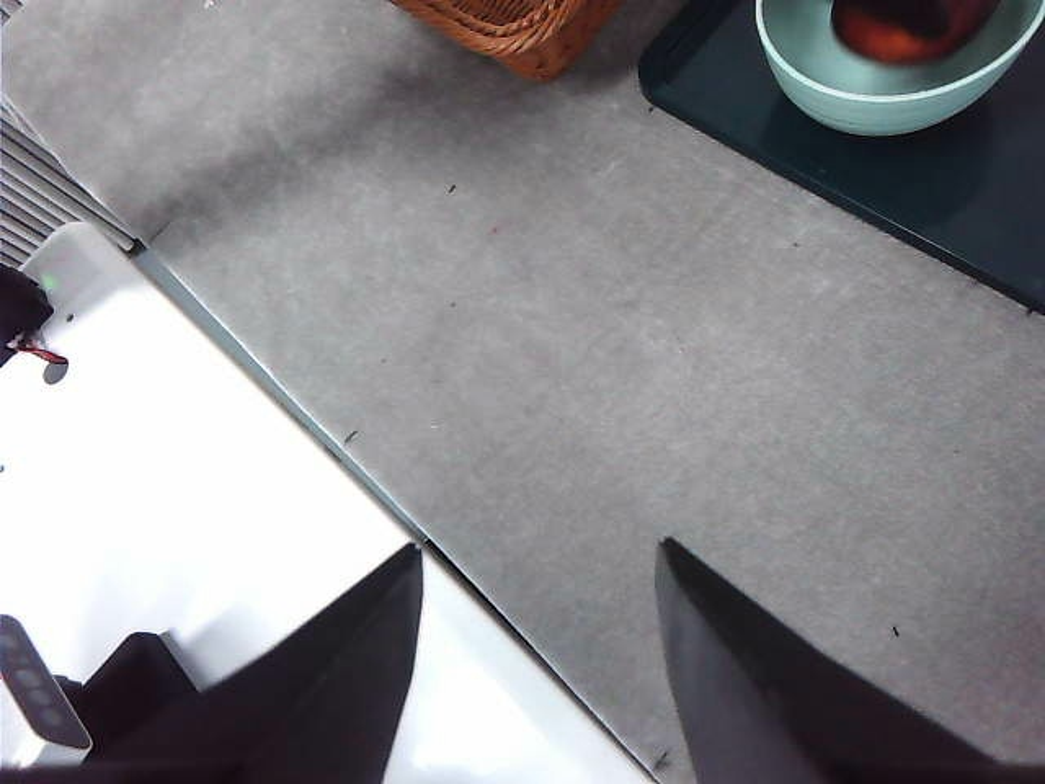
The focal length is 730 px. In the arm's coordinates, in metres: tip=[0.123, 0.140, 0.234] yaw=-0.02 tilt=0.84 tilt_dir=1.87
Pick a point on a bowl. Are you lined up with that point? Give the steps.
Bowl: pixel (889, 74)
Going straight down, the gripper lands at: (699, 659)
Gap right in the picture ~ 0.118 m
Gap up in the picture ~ 0.276 m
Picture right, in the arm's axes = (cos(yaw), sin(yaw)) = (cos(-0.02), sin(-0.02)) = (1.000, -0.020)
Picture up, in the arm's axes = (-sin(yaw), cos(yaw)) = (0.020, 1.000)
Move = gap right * picture right + gap up * picture up = 0.118 * (1.000, -0.020) + 0.276 * (0.020, 1.000) = (0.124, 0.274) m
Target = tip + move = (0.123, 0.140) + (0.124, 0.274) = (0.247, 0.414) m
Length of the move = sqrt(0.124**2 + 0.274**2) = 0.301 m
Lined up (within 0.02 m)? 0.301 >= 0.02, so no
